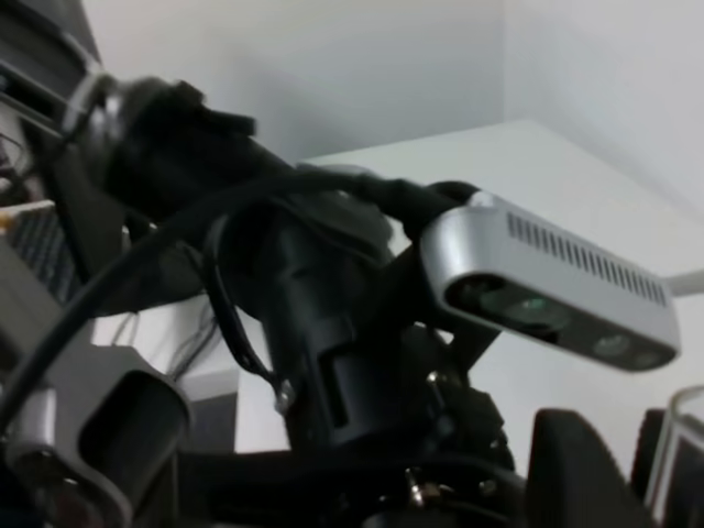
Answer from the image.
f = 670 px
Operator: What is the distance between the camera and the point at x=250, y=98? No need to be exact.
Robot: 105 centimetres
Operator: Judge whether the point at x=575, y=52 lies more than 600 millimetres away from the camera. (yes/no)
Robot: yes
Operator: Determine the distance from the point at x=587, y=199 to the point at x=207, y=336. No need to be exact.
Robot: 47 centimetres
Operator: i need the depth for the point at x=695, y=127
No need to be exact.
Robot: 72 centimetres
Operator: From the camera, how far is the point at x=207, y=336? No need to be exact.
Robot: 68 centimetres
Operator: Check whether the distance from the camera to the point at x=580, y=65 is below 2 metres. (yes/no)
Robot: yes
